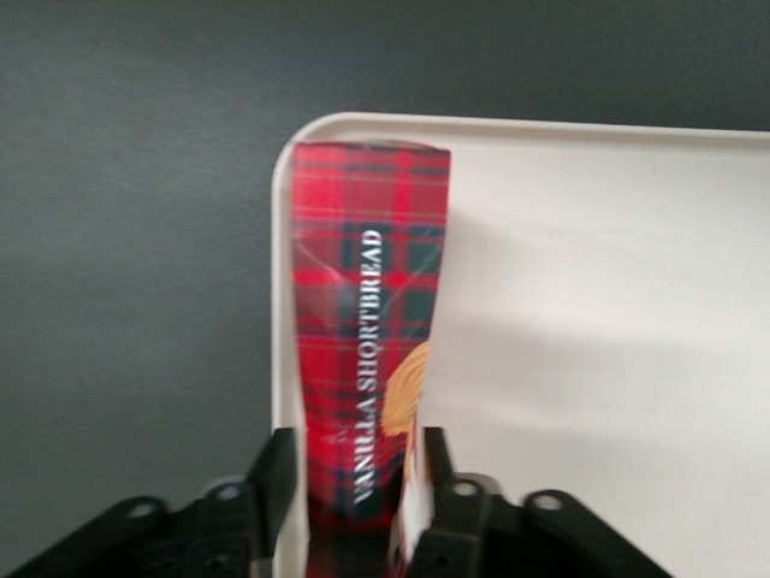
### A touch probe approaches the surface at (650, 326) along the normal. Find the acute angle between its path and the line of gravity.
approx. 1 degree

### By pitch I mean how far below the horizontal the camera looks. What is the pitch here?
approx. 85 degrees

